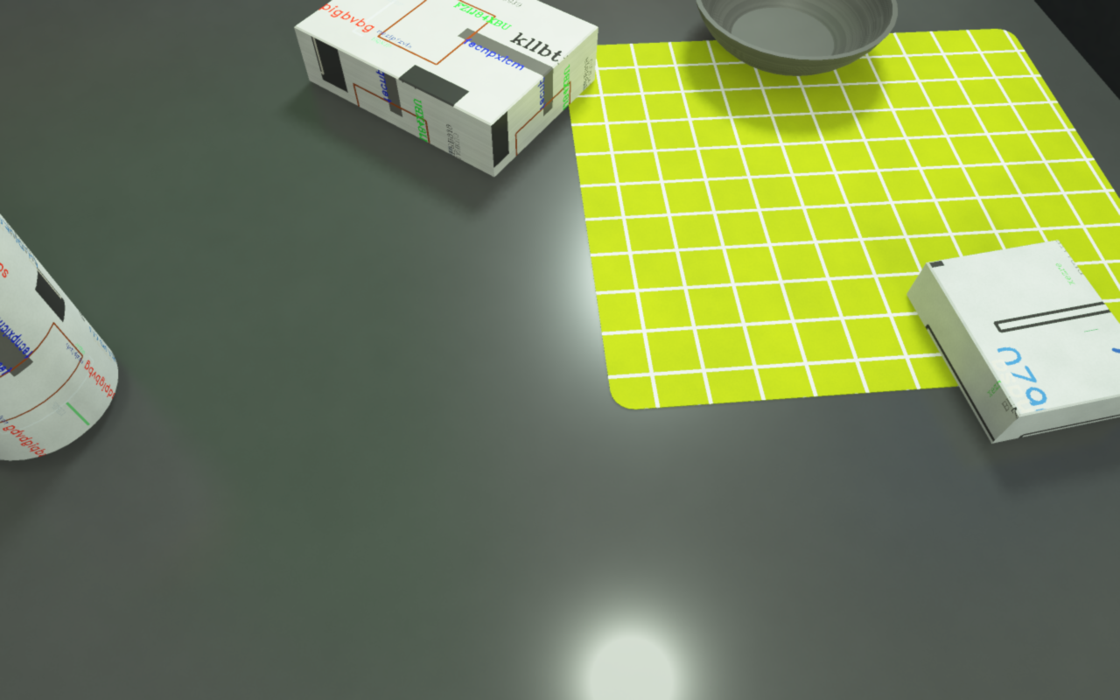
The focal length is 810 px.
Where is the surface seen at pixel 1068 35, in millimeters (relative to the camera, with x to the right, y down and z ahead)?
(535, -331, 850)

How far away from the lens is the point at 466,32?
0.455 m

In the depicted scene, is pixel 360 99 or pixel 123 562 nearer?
pixel 123 562

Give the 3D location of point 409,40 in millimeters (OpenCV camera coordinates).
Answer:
(-84, -172, 450)

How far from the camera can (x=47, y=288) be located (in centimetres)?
31.4

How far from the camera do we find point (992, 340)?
1.182 ft

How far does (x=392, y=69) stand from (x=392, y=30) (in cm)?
3.4

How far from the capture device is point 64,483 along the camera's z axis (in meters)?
0.343

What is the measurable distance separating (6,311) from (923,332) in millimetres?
390

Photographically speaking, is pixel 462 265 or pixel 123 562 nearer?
pixel 123 562

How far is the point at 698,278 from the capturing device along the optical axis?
0.410m

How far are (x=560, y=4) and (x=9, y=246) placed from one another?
0.368 metres

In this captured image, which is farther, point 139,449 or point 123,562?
point 139,449

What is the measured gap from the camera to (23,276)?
0.297 meters

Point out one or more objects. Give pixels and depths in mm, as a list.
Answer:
- bowl [798,31]: 516 mm

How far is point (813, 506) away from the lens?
344 mm

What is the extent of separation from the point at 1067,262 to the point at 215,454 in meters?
0.403

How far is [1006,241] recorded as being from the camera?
16.85 inches
